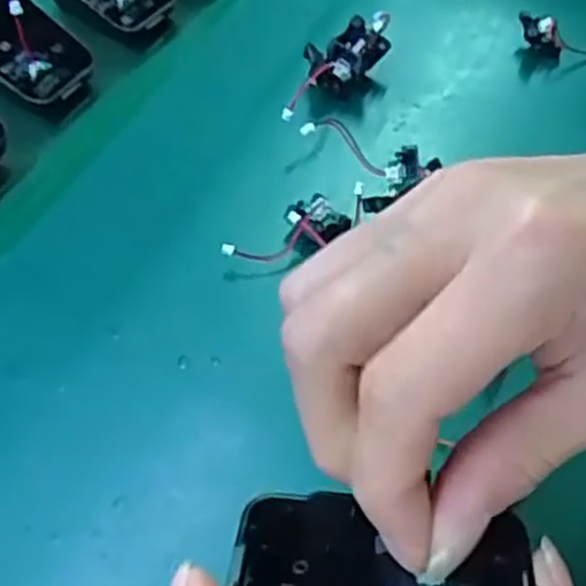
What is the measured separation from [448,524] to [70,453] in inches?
6.80

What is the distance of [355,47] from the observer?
1.285 feet

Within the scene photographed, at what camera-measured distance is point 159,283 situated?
1.165ft

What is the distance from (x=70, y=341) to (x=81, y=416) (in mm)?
33

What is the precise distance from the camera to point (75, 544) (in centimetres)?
29.1

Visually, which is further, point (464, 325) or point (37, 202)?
point (37, 202)

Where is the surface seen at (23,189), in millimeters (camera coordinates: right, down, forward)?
(-122, -48, 398)

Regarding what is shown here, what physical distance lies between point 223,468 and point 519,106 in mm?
230

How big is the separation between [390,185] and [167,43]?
172 millimetres

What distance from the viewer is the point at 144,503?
298mm

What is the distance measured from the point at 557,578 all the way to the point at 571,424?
0.123 ft

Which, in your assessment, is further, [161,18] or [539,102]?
[161,18]

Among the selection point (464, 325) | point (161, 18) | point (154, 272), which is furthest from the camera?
point (161, 18)

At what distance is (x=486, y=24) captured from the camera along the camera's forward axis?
0.425 meters

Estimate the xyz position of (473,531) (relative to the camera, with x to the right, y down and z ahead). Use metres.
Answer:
(0.040, 0.053, 0.181)

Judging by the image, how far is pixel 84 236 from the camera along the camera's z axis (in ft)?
1.221

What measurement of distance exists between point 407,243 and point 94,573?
17.4cm

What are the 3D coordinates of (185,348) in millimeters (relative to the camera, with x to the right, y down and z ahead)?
(-41, 22, 332)

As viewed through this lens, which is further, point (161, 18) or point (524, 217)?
point (161, 18)

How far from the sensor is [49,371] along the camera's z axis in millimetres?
330

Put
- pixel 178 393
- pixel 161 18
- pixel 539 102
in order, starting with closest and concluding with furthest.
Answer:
pixel 178 393 → pixel 539 102 → pixel 161 18

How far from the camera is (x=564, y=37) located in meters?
0.405

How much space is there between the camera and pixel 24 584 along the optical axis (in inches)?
11.24
